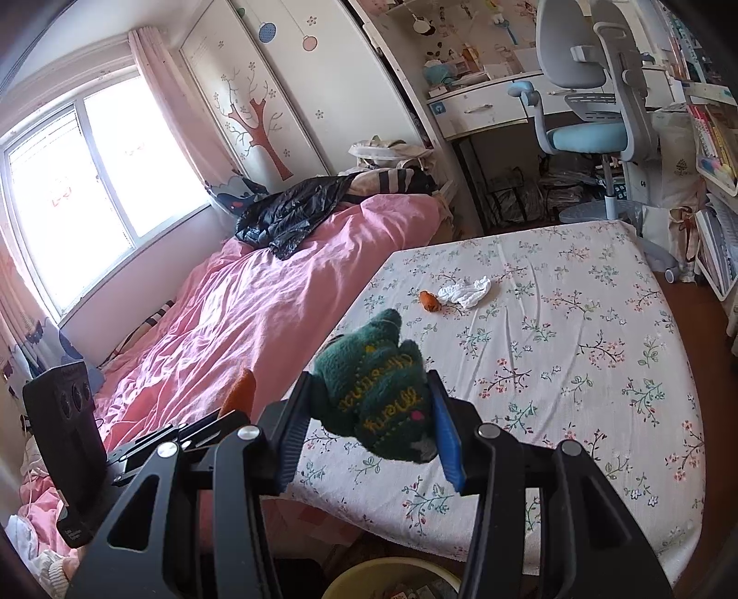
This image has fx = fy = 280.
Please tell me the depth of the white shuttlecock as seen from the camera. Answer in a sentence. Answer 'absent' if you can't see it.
absent
